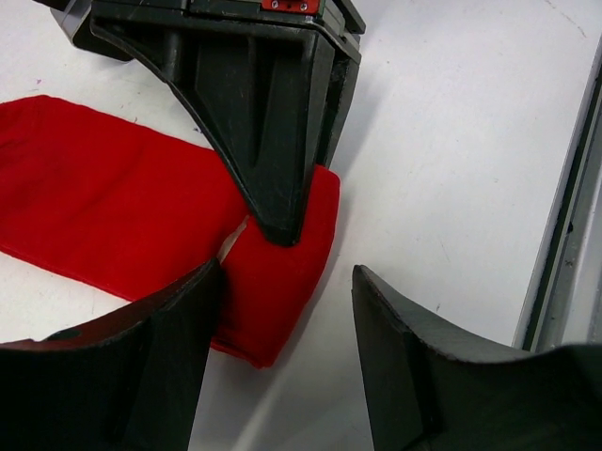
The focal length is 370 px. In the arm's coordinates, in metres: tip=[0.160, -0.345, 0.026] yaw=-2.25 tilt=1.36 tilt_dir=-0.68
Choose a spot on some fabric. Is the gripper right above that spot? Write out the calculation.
Fabric: pixel (114, 204)
Spot straight below the gripper: (285, 271)
Offset right in the picture ≈ -0.084 m
Offset up in the picture ≈ 0.037 m
Picture right, in the arm's axes = (cos(yaw), sin(yaw)) = (cos(-2.25), sin(-2.25)) = (-0.628, -0.778)
Picture up, in the arm's axes = (-sin(yaw), cos(yaw)) = (0.778, -0.628)
Move = offset right · picture right + offset up · picture up = -0.084 · (-0.628, -0.778) + 0.037 · (0.778, -0.628) = (0.082, 0.042) m
Target = tip + move = (0.160, -0.345) + (0.082, 0.042) = (0.242, -0.303) m
Distance to move = √(0.082² + 0.042²) = 0.092 m
Lined up (within 0.02 m)? 0.092 ≥ 0.02, so no
